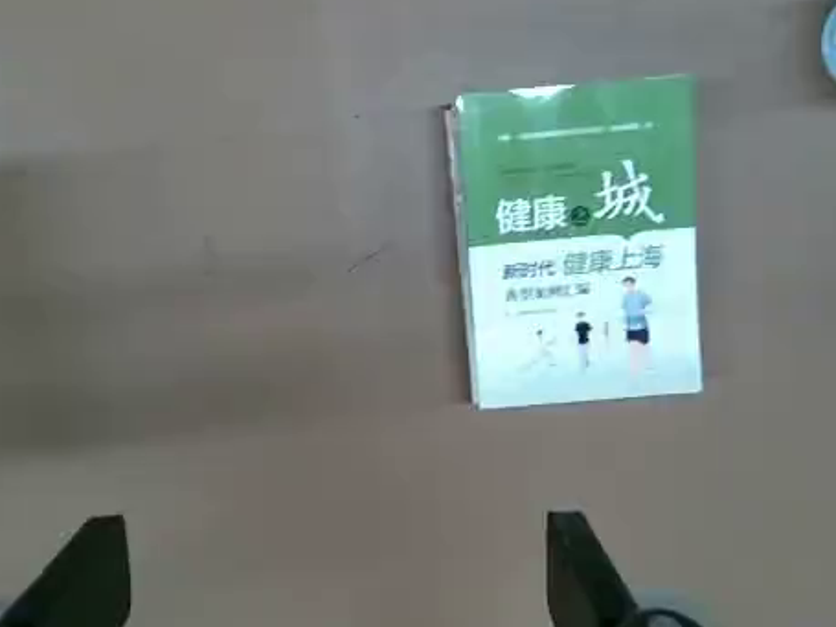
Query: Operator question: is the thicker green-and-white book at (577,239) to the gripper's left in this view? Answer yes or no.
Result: No.
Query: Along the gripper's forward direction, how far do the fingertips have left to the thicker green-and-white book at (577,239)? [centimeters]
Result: 38.5
